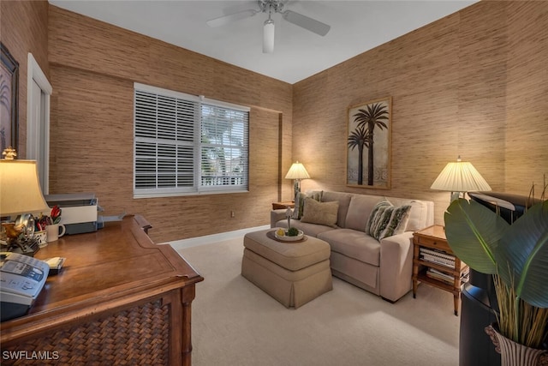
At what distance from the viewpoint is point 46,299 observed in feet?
2.58

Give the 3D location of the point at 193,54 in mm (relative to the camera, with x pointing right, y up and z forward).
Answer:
(-1292, 2050, 3709)

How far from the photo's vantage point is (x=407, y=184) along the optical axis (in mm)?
3146

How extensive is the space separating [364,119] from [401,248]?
214 centimetres

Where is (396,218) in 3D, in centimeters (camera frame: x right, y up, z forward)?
(132, -38, 249)

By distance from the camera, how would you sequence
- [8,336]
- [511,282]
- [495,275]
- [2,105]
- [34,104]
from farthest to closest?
[34,104] → [2,105] → [495,275] → [511,282] → [8,336]

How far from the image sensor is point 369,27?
2959 millimetres

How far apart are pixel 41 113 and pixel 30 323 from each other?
119 inches

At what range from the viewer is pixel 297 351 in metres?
1.66

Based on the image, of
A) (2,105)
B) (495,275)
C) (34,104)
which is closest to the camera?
(495,275)

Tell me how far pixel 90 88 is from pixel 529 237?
13.7ft

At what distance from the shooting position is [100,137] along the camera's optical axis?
122 inches

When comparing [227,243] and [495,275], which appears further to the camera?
[227,243]

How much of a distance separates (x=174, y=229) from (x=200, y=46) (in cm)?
285

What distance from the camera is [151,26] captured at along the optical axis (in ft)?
10.0

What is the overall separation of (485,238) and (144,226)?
214 cm

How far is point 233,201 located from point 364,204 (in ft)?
7.55

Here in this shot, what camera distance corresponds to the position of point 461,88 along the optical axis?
2660 mm

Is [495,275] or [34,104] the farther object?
[34,104]

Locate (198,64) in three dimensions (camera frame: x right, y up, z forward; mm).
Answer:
(-1231, 1919, 3773)

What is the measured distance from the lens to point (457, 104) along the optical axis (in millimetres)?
2695

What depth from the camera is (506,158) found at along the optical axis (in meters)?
2.34
